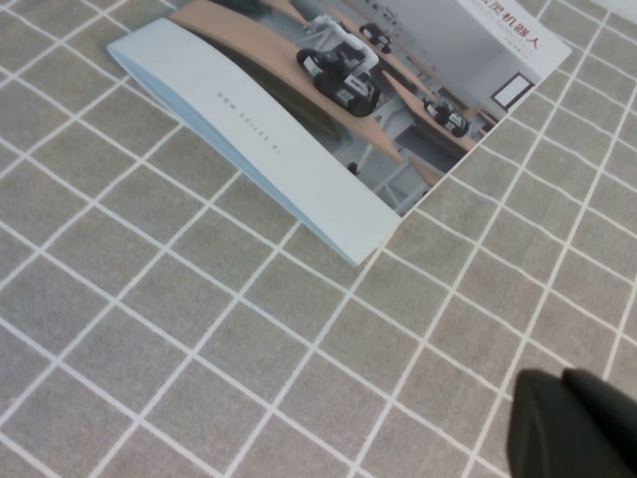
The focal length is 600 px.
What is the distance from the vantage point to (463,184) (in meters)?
0.415

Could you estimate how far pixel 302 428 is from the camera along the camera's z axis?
1.002ft

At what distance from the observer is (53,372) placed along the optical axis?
29.1 centimetres

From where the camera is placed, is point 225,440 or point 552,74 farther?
point 552,74

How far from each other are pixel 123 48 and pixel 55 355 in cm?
20.6

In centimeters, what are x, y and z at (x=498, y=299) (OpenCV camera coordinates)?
(11.2, 2.9, 37.4)

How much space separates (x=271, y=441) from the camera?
29.9cm

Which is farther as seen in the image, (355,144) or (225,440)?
(355,144)

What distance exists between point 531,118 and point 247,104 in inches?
8.80

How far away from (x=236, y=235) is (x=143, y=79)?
12.3 cm

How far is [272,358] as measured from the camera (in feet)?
1.049

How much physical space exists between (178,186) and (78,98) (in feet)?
0.284

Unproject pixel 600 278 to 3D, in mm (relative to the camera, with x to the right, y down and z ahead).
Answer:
(187, 17, 401)

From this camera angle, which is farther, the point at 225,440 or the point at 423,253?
the point at 423,253

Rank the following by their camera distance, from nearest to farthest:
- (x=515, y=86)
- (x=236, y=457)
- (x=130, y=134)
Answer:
(x=236, y=457), (x=130, y=134), (x=515, y=86)

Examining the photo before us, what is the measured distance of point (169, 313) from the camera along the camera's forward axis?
0.319 m

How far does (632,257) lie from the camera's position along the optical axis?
1.369 ft

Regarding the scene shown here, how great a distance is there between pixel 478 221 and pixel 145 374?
0.231 meters

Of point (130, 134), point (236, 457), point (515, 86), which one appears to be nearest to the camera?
point (236, 457)

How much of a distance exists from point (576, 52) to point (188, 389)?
1.423 feet

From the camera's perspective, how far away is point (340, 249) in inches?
14.24

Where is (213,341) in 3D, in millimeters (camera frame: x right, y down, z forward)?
(-54, 47, 317)

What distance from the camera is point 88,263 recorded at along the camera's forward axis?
322 millimetres
